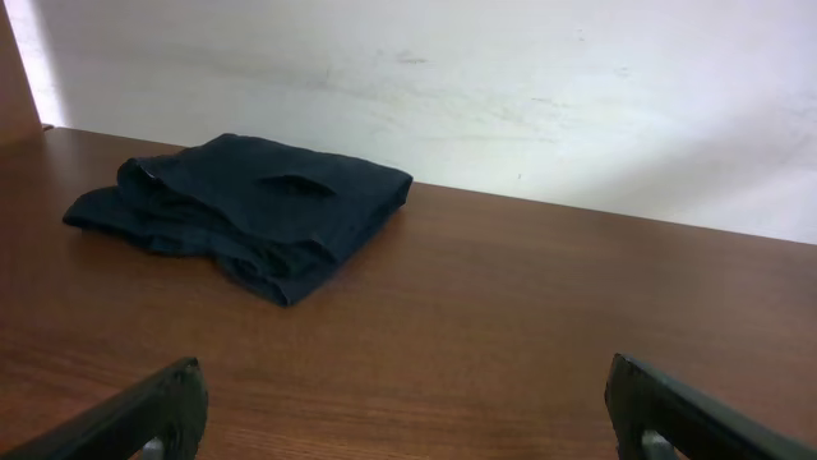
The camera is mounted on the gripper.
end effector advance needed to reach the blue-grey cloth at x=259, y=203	325 mm
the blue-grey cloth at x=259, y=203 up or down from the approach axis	down
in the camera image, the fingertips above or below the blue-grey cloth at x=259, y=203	below
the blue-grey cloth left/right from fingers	left by 156 mm
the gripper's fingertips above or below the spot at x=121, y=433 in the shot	above
